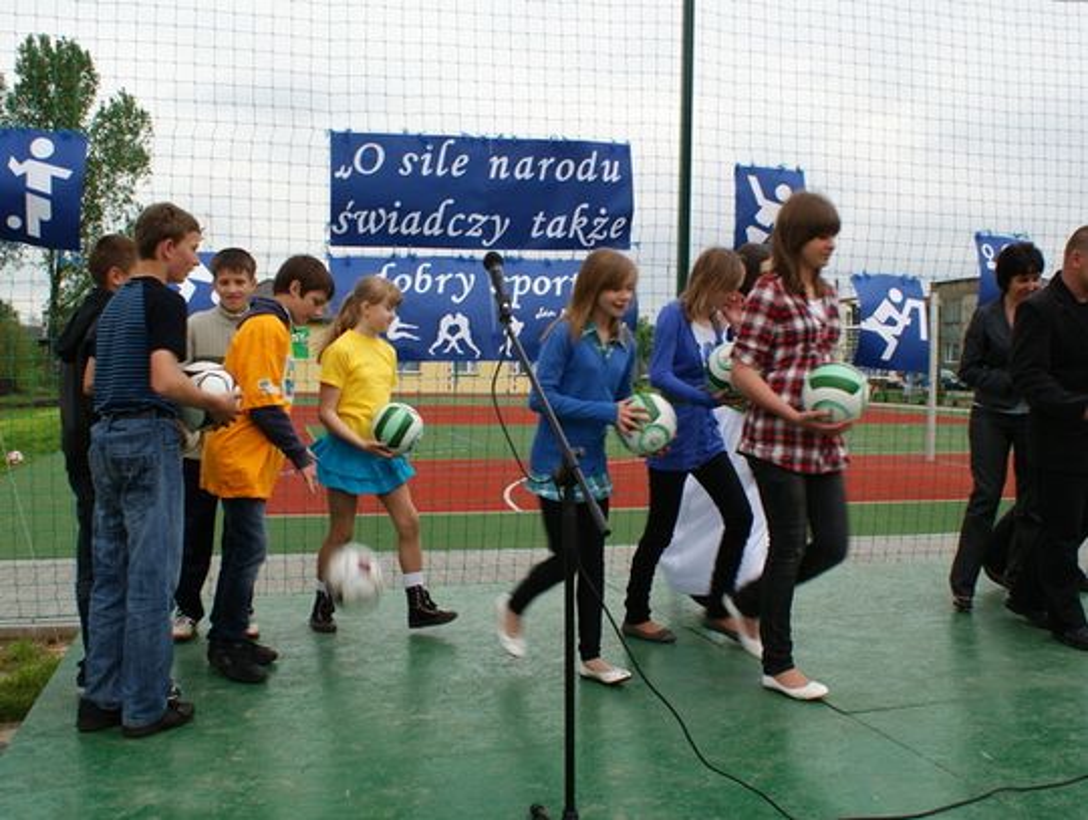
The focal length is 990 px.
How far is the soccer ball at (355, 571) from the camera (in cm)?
457.0
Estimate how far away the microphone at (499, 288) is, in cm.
329.3
